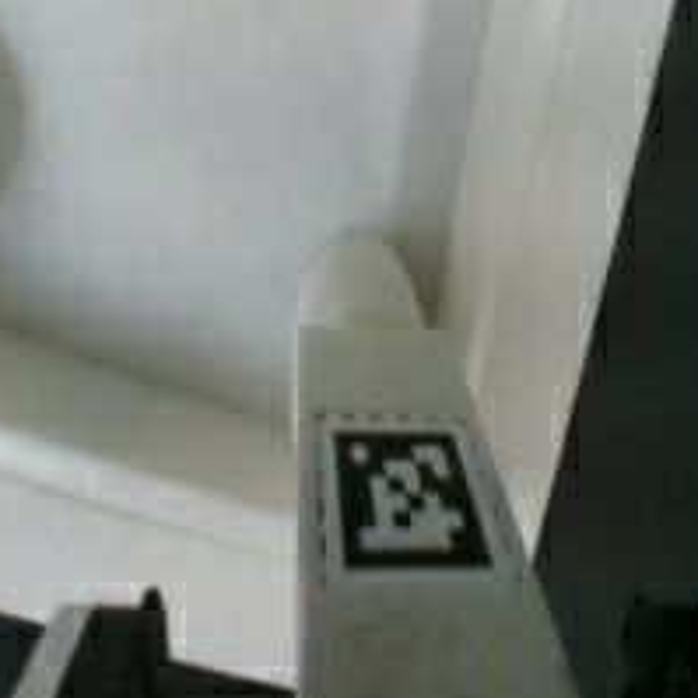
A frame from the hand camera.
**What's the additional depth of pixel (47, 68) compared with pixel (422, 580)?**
5.7 cm.

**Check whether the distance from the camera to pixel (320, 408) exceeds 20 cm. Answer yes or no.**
No.

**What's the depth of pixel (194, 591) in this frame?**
12.9 cm.

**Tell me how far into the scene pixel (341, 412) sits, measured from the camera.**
9.1 cm.

